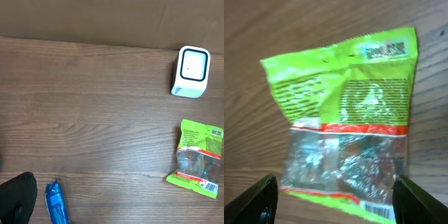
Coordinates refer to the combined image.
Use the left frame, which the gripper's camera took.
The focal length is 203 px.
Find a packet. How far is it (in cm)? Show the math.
Pixel: (198, 157)
Endpoints: (191, 189), (208, 125)
Size in the image = √((208 − 191)² + (189 − 125)²) = 66 px
Real size ≈ 17.7 cm
Distance = focal length × real size / size in the image = 203 × 17.7 / 66 = 54.4 cm
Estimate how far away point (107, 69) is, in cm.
59.5
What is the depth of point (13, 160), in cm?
48.3
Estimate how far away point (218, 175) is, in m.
0.53
